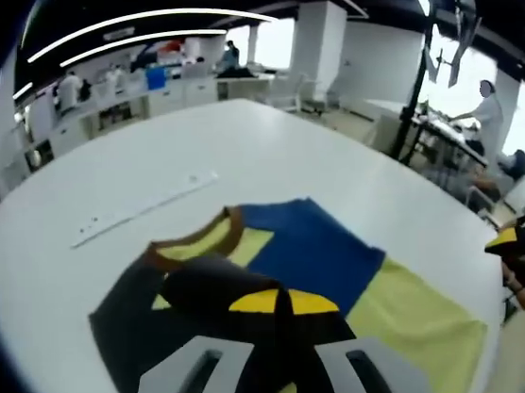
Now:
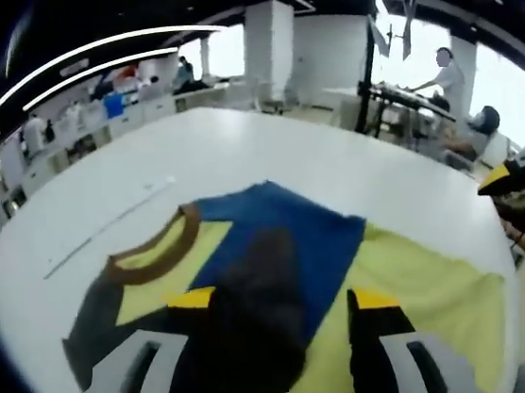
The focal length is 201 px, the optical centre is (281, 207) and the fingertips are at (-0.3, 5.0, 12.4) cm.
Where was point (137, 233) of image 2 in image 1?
[179, 224]
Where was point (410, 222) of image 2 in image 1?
[422, 262]
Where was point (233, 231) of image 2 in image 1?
[273, 242]
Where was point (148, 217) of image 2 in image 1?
[191, 210]
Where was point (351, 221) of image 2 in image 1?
[373, 252]
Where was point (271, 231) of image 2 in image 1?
[306, 248]
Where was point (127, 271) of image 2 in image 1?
[169, 261]
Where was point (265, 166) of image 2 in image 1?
[307, 180]
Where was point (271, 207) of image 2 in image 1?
[310, 226]
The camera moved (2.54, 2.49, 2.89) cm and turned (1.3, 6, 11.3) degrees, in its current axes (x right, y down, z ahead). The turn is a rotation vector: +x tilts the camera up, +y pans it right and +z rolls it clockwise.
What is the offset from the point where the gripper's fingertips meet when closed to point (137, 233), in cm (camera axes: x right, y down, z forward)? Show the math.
In image 1: (179, 224)
Lens distortion: too large to triangulate
Depth by eye: about 20.1 cm
Right of the camera: about -17.9 cm
Down from the camera: about 3.3 cm
From the fingertips = (right, down, depth) - fingertips = (-17.9, 3.3, 20.1) - (-0.3, 5.0, 12.4) = (-17.6, -1.7, 7.7) cm
Would the fingertips close on that exact spot? no
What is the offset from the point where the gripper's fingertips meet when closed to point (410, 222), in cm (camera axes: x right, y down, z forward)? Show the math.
In image 1: (422, 262)
Lens distortion: too large to triangulate
Depth by eye: about 22.1 cm
Right of the camera: about 16.6 cm
Down from the camera: about 2.0 cm
From the fingertips = (right, down, depth) - fingertips = (16.6, 2.0, 22.1) - (-0.3, 5.0, 12.4) = (16.9, -3.0, 9.7) cm
Would the fingertips close on that exact spot? no
